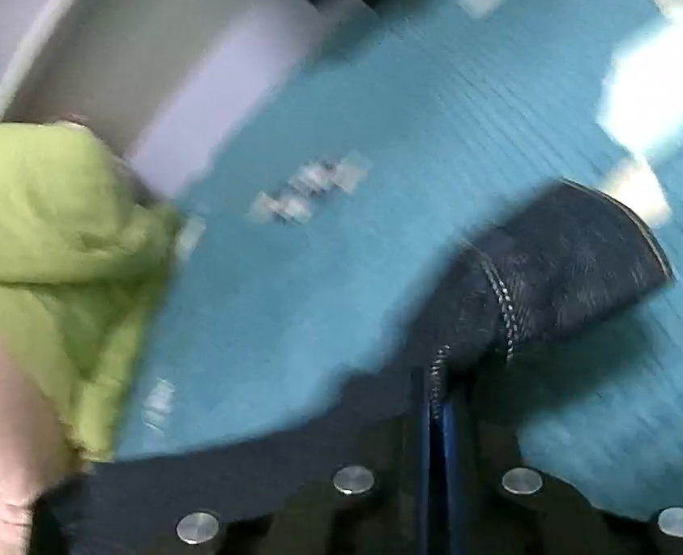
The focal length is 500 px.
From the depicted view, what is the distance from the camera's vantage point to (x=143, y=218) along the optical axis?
671mm

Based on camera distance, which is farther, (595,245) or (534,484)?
(595,245)

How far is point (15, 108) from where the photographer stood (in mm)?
725

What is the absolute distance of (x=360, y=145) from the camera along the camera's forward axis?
0.422 metres

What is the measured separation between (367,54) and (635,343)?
0.525 m

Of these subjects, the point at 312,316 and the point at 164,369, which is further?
the point at 164,369

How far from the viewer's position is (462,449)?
0.089 m

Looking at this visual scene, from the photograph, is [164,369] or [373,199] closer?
[373,199]

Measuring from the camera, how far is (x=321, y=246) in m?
0.372

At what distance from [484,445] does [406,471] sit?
17 mm

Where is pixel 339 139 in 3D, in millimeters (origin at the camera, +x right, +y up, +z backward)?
(-4, 132, -469)

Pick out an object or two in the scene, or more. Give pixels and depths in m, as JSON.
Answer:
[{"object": "sleeve", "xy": [549, 283], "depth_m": 0.125}]

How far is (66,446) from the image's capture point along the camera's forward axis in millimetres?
507

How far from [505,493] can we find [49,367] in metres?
0.566

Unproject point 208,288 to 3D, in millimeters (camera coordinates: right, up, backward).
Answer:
(-142, -12, -519)

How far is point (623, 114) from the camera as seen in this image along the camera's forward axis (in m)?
0.209

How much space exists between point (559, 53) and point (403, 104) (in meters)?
0.154

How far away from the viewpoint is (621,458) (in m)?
0.135
